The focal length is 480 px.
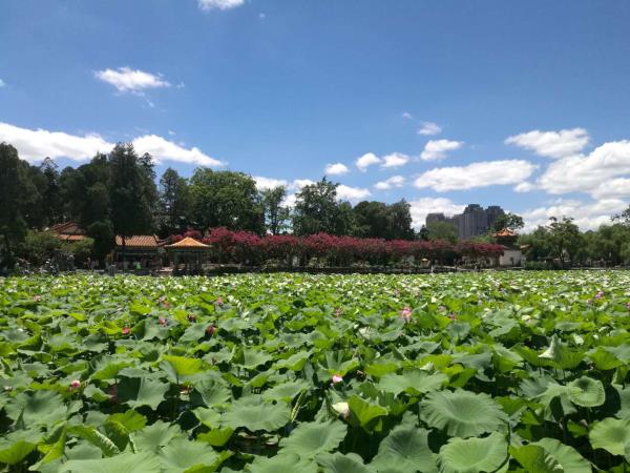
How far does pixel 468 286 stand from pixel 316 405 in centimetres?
671

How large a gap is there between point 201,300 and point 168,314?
113 cm

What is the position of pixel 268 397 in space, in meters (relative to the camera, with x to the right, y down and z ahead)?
(-0.18, 0.63, 1.90)

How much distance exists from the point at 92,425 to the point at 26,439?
202 millimetres

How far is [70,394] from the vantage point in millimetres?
2045

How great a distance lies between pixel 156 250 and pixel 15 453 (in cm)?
5211

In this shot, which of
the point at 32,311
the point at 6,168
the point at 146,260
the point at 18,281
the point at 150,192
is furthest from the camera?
the point at 146,260

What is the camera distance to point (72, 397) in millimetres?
2072

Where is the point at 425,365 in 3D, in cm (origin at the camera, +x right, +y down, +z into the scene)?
(48, 56, 212)

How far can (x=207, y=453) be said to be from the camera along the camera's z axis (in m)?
1.41

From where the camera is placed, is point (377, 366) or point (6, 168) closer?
point (377, 366)

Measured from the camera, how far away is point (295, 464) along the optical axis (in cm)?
131

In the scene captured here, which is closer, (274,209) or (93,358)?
(93,358)

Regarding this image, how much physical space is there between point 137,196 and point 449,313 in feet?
136

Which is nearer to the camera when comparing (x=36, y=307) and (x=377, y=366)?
(x=377, y=366)

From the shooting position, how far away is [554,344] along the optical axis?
2232 mm

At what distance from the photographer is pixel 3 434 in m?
1.77

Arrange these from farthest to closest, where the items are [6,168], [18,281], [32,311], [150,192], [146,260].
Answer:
[146,260] → [150,192] → [6,168] → [18,281] → [32,311]

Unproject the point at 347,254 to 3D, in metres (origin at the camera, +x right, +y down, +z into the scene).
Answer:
(2.81, 1.61, 42.53)

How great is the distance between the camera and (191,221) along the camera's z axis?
58.2 m

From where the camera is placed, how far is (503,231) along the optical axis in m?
69.8

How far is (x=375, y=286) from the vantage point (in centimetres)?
842

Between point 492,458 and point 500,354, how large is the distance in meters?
1.07
